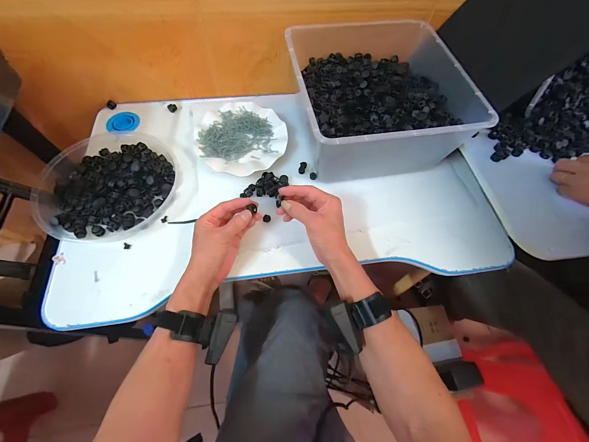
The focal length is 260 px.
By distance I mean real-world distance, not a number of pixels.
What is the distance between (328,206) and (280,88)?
36.9cm

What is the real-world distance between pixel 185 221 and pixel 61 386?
975 millimetres

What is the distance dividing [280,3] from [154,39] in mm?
254

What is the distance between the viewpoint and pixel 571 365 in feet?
1.544

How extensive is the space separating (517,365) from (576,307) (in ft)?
1.735

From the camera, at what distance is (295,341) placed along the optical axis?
1.325ft

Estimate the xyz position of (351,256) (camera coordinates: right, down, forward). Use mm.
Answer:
(84, 52, 378)

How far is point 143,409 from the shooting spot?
27.2 centimetres

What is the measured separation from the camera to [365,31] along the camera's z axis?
0.522 m

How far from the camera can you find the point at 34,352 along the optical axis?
3.174 feet

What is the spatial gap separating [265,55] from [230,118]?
0.506 feet

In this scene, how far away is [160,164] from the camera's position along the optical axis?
19.66 inches

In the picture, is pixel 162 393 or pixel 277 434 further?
pixel 277 434

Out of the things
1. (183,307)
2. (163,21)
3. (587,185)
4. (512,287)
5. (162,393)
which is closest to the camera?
(162,393)

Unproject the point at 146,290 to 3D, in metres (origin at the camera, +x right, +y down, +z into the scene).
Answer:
(-0.235, 0.110, 0.406)

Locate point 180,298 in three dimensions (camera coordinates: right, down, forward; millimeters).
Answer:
(-154, 105, 345)

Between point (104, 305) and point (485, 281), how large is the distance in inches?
33.03

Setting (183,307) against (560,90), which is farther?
(560,90)

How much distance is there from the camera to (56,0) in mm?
435

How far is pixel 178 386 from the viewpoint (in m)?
0.303

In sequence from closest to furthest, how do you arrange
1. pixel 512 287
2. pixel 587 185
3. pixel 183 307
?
pixel 183 307 → pixel 587 185 → pixel 512 287

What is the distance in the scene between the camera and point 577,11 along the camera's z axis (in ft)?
1.114
